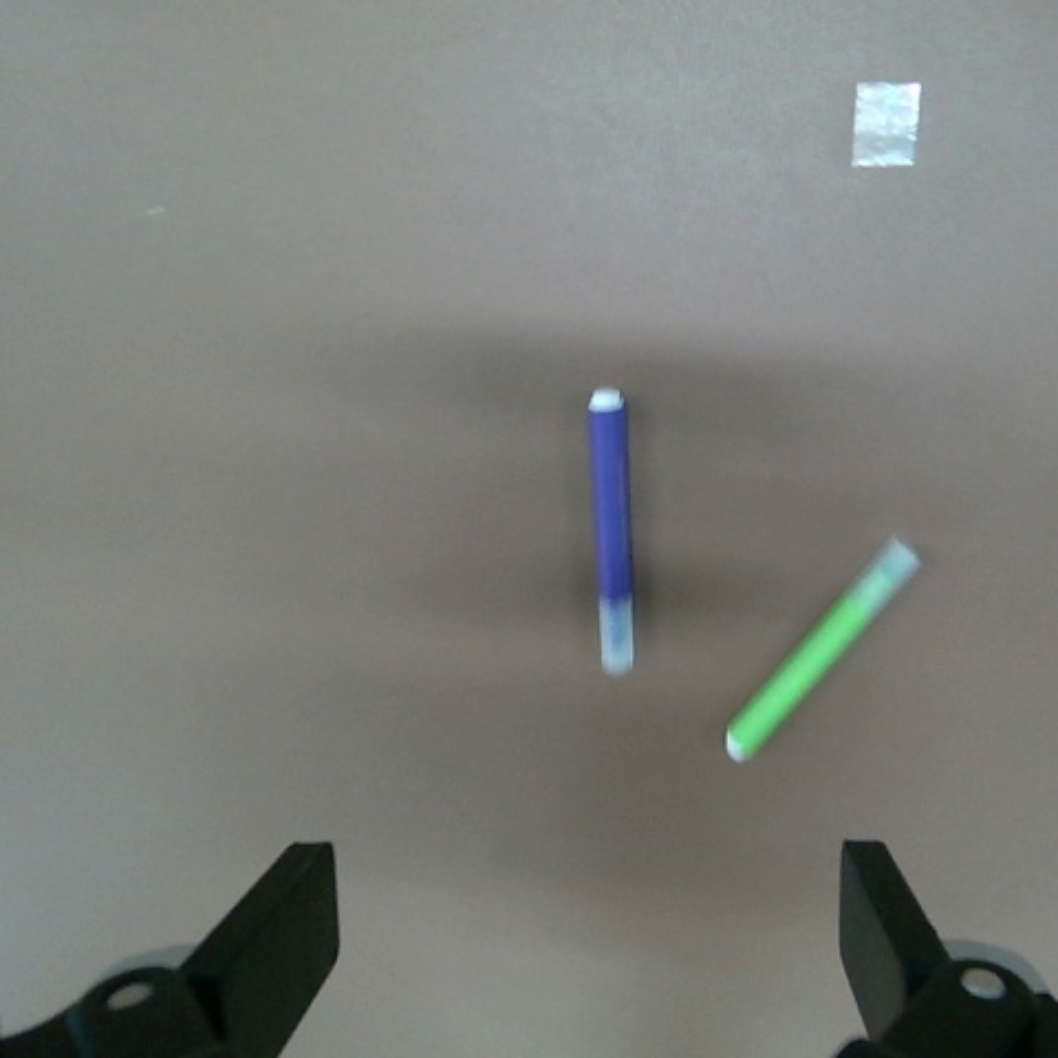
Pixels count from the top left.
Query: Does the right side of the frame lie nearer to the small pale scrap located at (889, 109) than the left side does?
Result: yes
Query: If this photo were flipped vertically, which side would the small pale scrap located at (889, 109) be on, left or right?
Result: right
